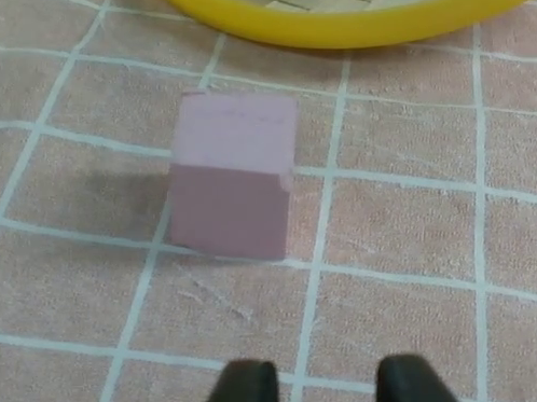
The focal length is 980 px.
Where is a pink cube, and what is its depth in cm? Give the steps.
Pixel: (237, 126)
Edges: (225, 255), (238, 94)
Apparent span = sqrt((238 - 225)^2 + (255 - 94)^2) = 162 px
True span: about 4.7 cm
Depth = focal length * true span / apparent span = 980 * 4.7 / 162 = 28.4 cm
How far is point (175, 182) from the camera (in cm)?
26.7
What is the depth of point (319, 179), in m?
0.310
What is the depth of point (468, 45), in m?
0.368
